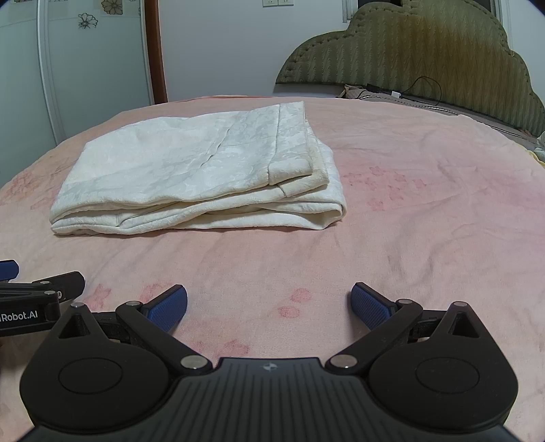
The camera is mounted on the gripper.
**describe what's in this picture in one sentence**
A black gripper with blue pads is over a bed with a pale pink sheet, with a folded white cloth lying on it and a green tufted headboard behind.

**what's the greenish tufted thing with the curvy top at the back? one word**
Headboard

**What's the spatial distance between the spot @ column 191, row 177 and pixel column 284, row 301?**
10 centimeters

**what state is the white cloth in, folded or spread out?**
Folded up

